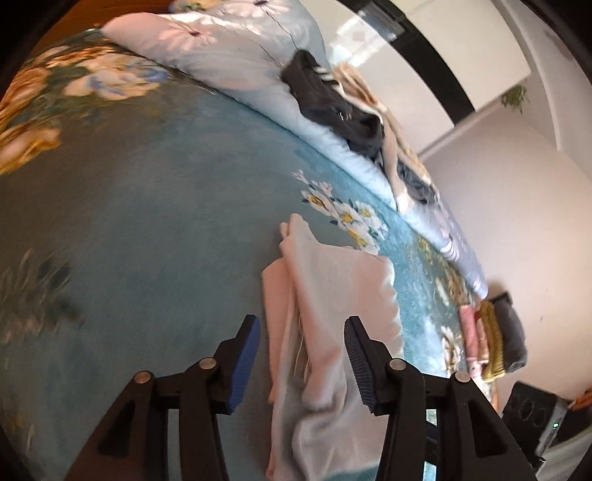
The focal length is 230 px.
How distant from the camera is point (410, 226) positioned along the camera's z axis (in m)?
0.577

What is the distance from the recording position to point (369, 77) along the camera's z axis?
1201mm

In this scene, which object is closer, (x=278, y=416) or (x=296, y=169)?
(x=278, y=416)

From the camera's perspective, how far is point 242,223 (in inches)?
8.70

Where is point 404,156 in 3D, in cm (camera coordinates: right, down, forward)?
(29.6, -29.2, 54.6)

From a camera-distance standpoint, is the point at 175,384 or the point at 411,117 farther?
the point at 411,117

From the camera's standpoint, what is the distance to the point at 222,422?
0.403 feet

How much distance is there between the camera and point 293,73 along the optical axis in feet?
1.106

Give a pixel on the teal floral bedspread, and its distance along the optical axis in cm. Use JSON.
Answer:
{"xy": [148, 221], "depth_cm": 15.6}

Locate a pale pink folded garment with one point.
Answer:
(332,296)

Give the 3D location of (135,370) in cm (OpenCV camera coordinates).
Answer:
(-10.4, 7.0, 10.4)

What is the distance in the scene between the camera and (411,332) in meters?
0.327

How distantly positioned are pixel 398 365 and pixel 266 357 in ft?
0.396

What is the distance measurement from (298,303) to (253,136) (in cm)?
26.7

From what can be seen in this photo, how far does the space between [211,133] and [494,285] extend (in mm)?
2502

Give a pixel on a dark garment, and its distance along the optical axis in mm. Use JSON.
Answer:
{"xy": [332, 107], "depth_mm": 356}

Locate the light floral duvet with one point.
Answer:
[229, 47]

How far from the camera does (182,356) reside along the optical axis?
131 mm

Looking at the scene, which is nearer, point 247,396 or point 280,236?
point 247,396

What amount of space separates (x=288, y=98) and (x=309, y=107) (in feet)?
0.141

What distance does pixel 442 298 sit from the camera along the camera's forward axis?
1.683 ft
